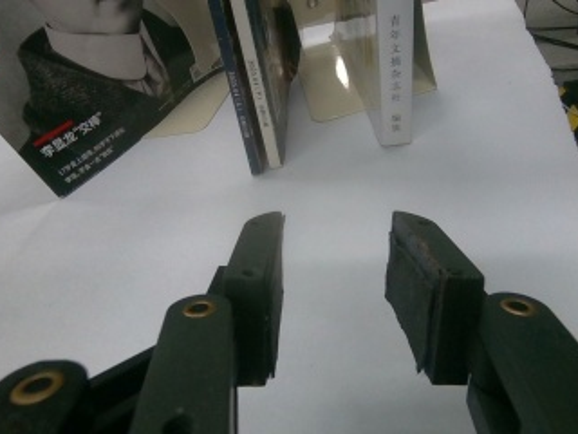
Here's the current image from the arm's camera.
Of the point at (127,178) and the point at (575,320), the one sitting further away is the point at (127,178).
Measured from the camera, the point at (6,299) is 22.4 cm away.
Of the point at (410,199) and the point at (430,335), the more distant from the viewpoint is the point at (410,199).
Between the point at (445,64) and the point at (114,337), the distance is 27.5 cm.
In camera coordinates, the point at (114,337) has a depth of 18.3 cm.
The actual distance between the point at (575,320) and the point at (6,299) is close to 27.4 cm.
